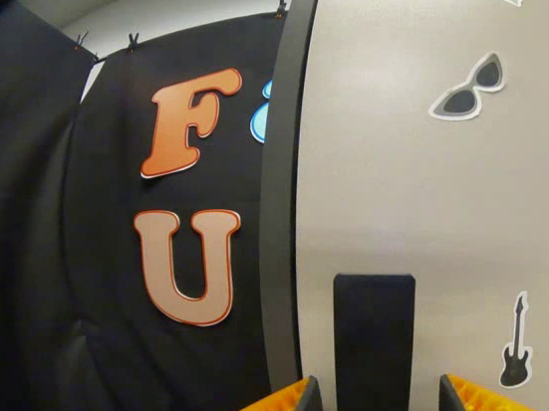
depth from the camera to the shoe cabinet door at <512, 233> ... 12.2 cm.
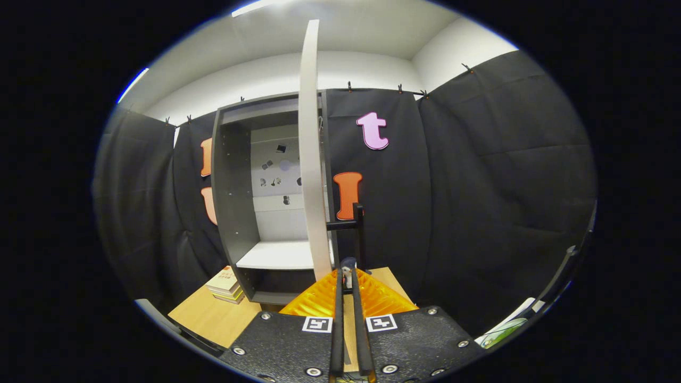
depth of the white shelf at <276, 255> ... 54.7 cm.
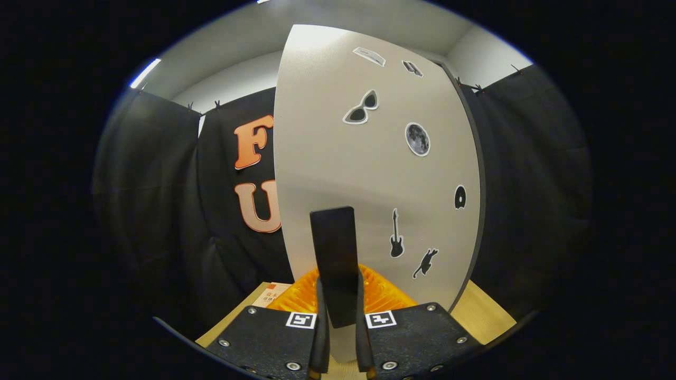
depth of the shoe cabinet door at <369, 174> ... 15.8 cm.
